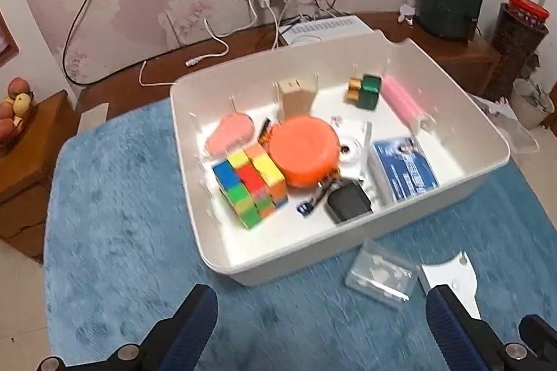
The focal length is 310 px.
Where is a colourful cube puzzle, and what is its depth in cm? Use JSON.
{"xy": [249, 181], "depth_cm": 28.0}
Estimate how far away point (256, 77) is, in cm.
35.3
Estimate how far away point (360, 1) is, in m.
1.076
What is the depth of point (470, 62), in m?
1.050
